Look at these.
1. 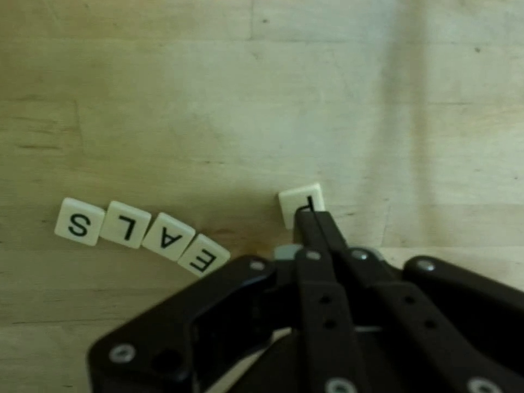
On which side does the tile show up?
left

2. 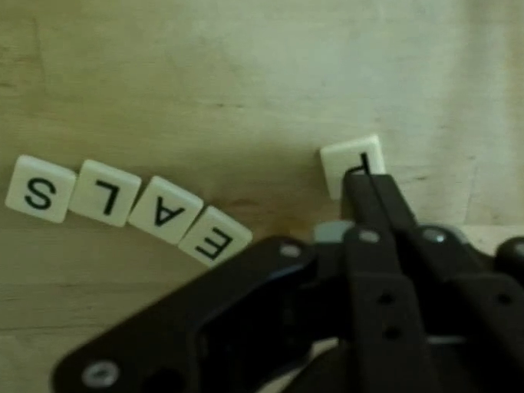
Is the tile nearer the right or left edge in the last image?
left

